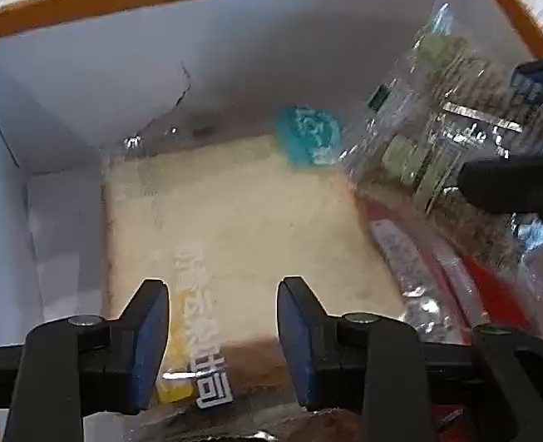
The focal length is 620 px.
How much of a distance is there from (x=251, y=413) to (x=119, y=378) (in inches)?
4.29

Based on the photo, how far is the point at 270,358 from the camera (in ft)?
0.653

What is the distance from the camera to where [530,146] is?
164 mm

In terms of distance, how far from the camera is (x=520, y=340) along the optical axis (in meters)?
0.093

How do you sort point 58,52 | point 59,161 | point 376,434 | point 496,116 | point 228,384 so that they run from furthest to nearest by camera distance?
point 59,161 > point 58,52 > point 228,384 > point 496,116 > point 376,434

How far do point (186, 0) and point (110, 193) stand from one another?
0.086 meters

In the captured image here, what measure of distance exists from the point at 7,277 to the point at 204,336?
0.077 m

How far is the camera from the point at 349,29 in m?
0.266

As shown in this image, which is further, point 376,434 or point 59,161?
point 59,161

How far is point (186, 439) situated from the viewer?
0.640 feet

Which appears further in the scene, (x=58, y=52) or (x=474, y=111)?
(x=58, y=52)

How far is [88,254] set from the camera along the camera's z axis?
0.905 feet

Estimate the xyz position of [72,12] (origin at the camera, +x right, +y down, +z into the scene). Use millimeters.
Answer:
(-71, -74, 206)

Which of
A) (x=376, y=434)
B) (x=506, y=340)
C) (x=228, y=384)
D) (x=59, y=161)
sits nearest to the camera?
(x=376, y=434)

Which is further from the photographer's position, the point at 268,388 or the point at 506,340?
the point at 268,388

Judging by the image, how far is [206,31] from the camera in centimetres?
23.8

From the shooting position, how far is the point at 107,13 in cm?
21.3

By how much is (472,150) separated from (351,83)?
0.463 ft

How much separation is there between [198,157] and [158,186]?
22mm

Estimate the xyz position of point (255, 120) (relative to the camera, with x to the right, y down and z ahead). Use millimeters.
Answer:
(-8, -49, 303)

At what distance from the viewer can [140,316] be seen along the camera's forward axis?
11.6 centimetres

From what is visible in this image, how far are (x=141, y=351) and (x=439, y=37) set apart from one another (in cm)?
14.3

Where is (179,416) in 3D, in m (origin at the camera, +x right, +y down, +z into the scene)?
(-0.029, 0.064, 0.195)
